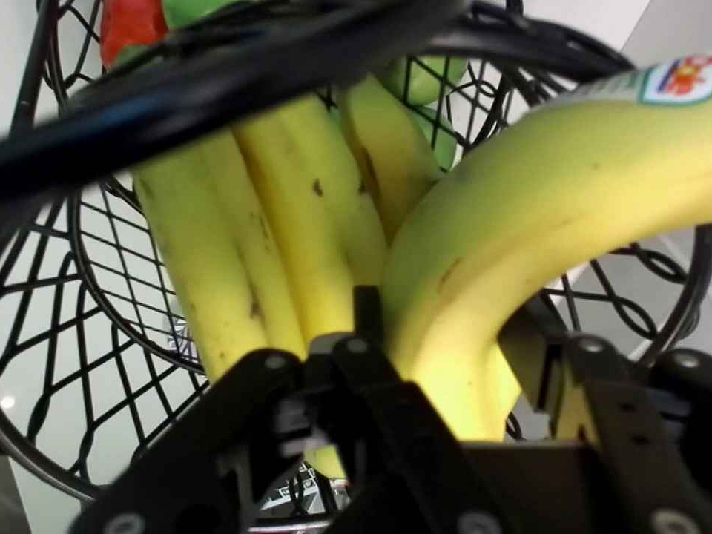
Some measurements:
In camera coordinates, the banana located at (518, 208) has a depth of 12.6 centimeters.
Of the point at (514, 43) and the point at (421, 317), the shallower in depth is the point at (514, 43).
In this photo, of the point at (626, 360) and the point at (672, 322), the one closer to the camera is the point at (626, 360).
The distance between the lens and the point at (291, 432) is 11.7 centimeters.
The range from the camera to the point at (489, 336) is 15.2 centimeters.
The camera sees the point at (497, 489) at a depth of 8.7 centimeters.
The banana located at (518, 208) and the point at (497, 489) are 6.5 centimeters apart.
